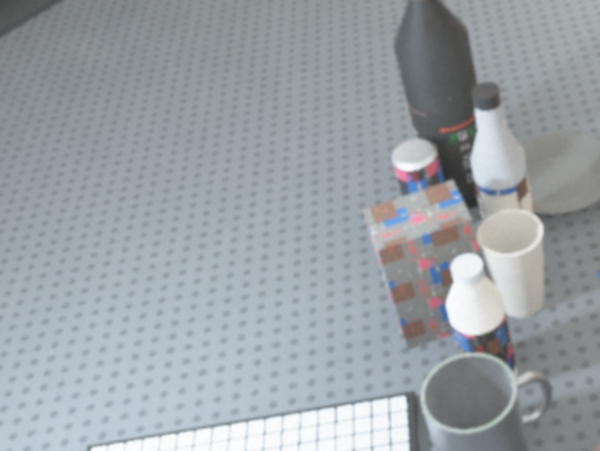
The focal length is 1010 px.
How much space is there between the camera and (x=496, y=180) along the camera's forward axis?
3.576 feet

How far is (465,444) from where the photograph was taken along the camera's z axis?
909 mm

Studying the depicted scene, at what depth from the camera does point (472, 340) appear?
98.7 centimetres

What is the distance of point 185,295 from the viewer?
128.4 centimetres
